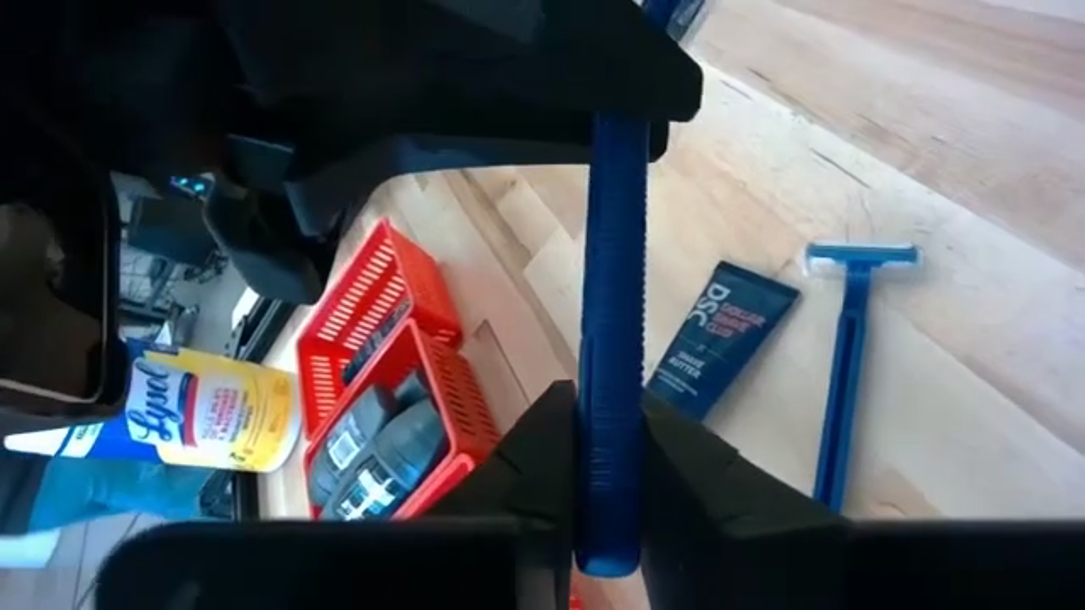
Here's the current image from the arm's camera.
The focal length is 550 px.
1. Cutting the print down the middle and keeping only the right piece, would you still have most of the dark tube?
yes
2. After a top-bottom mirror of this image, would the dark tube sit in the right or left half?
right
